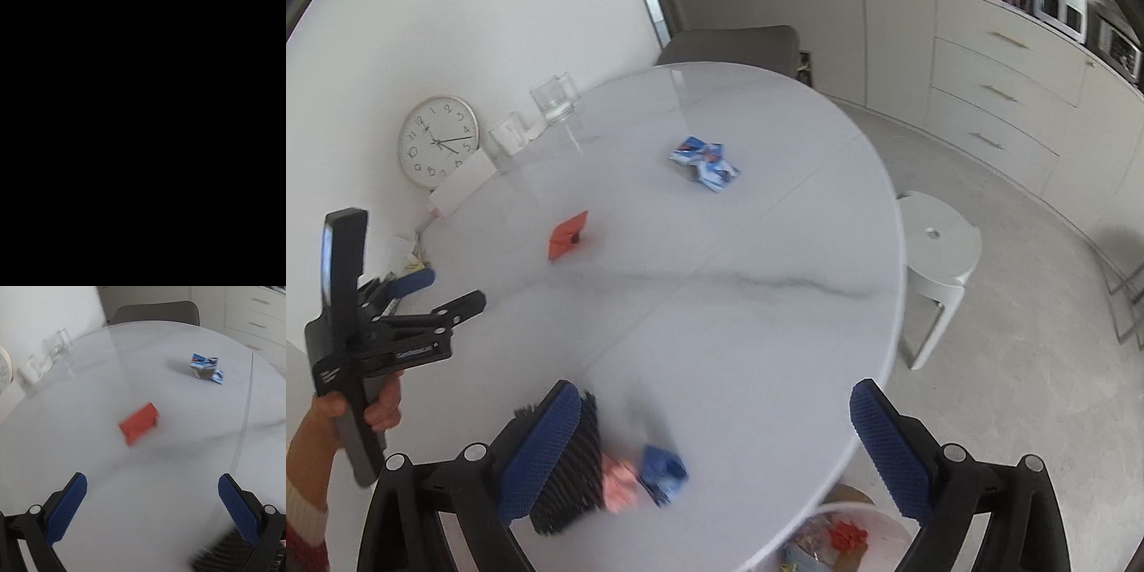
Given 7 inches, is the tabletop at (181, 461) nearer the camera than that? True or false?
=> false
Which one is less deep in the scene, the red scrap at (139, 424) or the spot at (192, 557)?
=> Depth-wise, of the red scrap at (139, 424) and the spot at (192, 557), the nearer is the spot at (192, 557).
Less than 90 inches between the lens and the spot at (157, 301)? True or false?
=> true
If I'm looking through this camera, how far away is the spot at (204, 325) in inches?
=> The distance between the lens and the spot at (204, 325) is 60.4 inches.
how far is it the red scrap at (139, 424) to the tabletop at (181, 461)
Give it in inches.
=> The segment joining the red scrap at (139, 424) and the tabletop at (181, 461) has a length of 3.7 inches.
